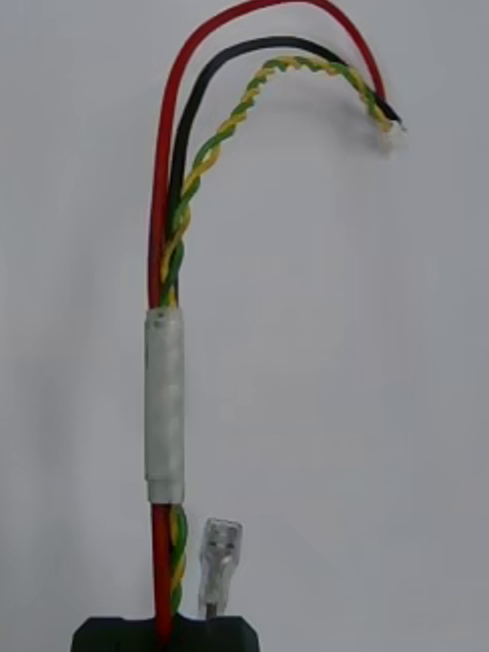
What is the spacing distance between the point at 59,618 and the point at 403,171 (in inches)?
5.13

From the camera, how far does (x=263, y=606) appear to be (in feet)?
0.65

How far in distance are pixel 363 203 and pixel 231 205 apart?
0.03 meters

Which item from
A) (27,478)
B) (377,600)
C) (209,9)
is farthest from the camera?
(377,600)

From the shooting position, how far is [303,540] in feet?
0.64

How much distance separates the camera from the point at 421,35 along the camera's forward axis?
16.8 centimetres

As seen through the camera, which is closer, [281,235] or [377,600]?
[281,235]

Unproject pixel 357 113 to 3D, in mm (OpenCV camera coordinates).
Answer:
(24, -46, 170)

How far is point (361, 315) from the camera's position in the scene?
0.18 meters

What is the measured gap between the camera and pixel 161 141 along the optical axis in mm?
161

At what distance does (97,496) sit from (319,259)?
74 mm

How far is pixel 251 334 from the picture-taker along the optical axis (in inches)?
7.05

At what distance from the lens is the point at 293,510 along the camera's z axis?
192mm

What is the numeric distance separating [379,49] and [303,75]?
1.7 centimetres

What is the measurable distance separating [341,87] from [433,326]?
0.06 meters

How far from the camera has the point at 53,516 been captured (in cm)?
18.2

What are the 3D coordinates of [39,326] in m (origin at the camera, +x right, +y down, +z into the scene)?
(-0.045, 0.000, 0.170)

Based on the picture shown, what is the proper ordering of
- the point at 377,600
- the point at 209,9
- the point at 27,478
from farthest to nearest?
the point at 377,600 > the point at 27,478 > the point at 209,9

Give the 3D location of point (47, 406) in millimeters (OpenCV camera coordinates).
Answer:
(-44, 18, 175)

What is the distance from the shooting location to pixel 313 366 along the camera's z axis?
18.4cm

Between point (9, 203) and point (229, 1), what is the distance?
6.2 centimetres

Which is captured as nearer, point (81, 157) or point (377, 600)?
point (81, 157)
